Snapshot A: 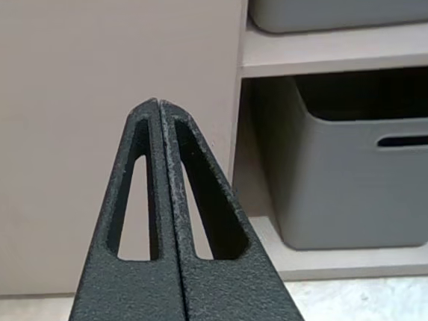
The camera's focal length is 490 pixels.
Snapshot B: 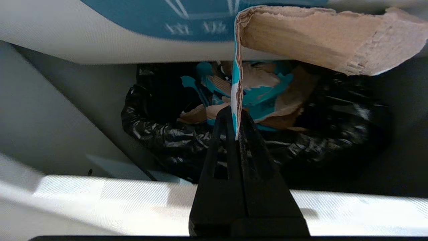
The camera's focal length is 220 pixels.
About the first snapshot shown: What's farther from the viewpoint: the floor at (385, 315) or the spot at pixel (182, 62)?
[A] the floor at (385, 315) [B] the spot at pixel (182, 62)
[A] the floor at (385, 315)

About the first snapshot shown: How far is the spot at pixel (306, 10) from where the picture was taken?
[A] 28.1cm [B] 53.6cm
[B] 53.6cm

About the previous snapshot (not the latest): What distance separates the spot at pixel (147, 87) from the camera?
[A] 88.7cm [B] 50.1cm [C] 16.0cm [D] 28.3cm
[B] 50.1cm

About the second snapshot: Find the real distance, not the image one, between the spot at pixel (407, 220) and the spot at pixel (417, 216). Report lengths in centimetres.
0.6cm

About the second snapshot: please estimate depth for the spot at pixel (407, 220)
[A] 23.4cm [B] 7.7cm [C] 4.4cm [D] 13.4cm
[D] 13.4cm

